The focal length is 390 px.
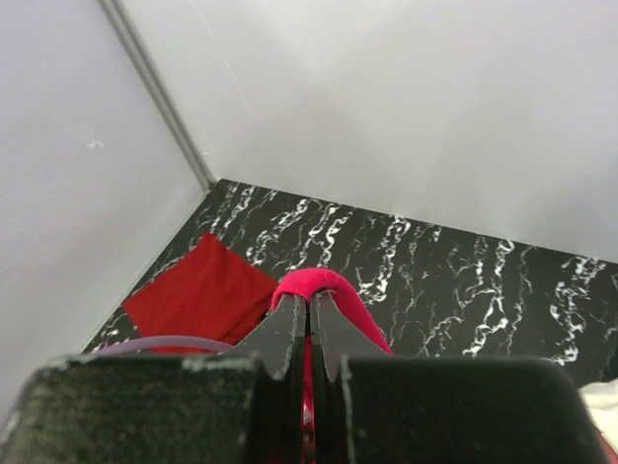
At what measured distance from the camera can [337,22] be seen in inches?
22.55

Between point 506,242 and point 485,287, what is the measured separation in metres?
0.119

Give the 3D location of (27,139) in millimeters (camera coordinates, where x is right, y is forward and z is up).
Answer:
(-488, 669, 160)

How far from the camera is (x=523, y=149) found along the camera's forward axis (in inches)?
23.53

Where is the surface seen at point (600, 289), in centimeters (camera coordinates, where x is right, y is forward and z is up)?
(50.9, 66.2, -10.1)

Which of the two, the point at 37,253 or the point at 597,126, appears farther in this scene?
the point at 37,253

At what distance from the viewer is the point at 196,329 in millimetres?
744

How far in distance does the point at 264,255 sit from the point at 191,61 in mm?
422

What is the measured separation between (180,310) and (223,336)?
117 mm

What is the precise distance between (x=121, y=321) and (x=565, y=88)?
89.0 centimetres

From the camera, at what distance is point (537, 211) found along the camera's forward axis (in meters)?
0.677

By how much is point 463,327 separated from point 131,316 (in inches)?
25.70

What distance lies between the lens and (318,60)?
0.638 metres

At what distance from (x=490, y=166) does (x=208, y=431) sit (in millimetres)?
706

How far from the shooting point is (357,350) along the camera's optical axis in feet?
0.265

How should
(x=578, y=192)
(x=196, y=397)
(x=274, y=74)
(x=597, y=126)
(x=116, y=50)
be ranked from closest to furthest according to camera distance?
(x=196, y=397) < (x=597, y=126) < (x=578, y=192) < (x=274, y=74) < (x=116, y=50)

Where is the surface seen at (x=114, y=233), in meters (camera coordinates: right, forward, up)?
(-0.435, 0.861, -0.003)

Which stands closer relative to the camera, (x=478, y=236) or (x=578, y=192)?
(x=578, y=192)

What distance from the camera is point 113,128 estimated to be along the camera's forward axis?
80.3 centimetres

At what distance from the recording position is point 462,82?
559 mm

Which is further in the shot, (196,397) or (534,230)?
(534,230)

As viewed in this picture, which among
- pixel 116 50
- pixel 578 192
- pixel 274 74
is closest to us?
pixel 578 192

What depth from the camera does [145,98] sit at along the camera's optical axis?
850 mm
